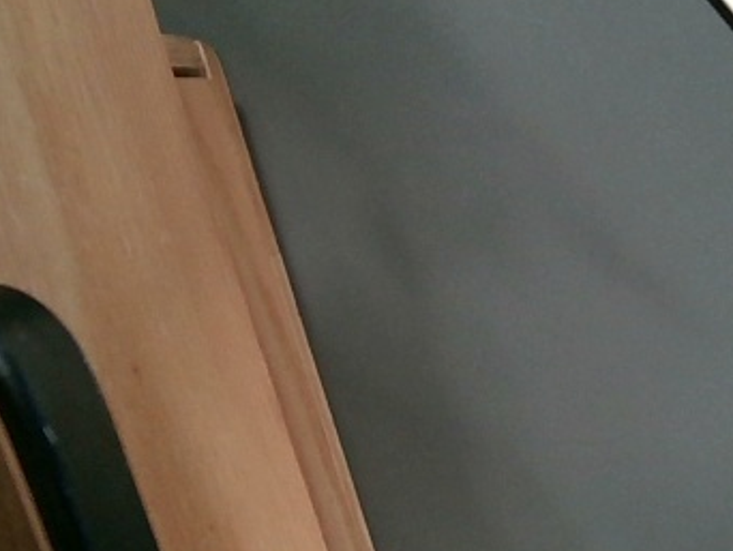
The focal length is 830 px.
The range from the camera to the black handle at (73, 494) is 11.6 centimeters.
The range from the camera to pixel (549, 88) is 35.0 centimeters.
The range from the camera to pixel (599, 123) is 34.5 centimeters.
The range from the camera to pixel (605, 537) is 38.4 centimeters.
